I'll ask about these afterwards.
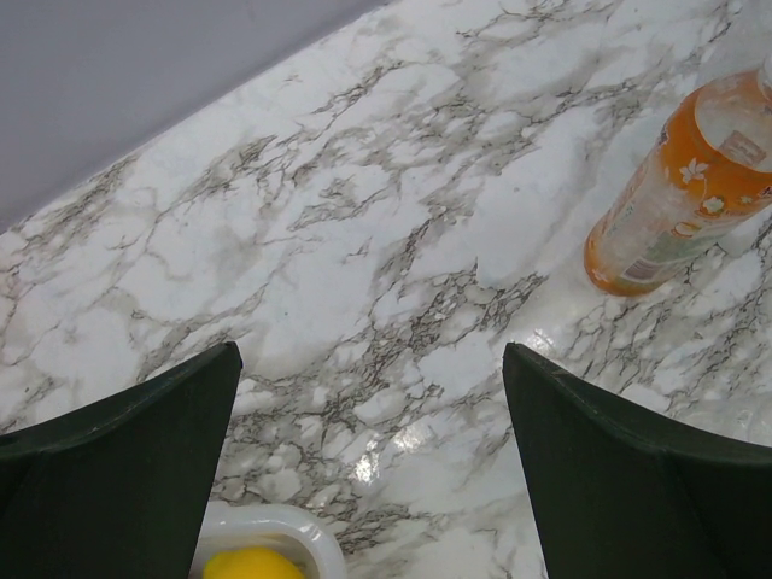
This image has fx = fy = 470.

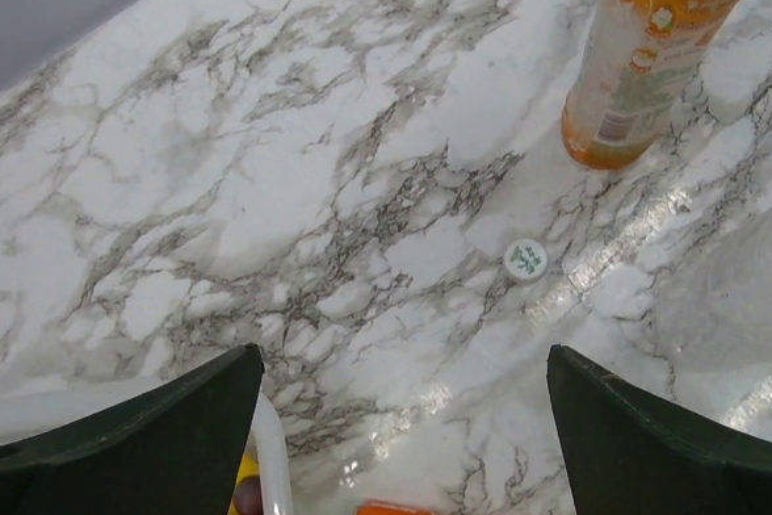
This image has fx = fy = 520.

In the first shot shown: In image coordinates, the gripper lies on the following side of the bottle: left.
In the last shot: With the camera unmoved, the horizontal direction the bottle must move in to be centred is left.
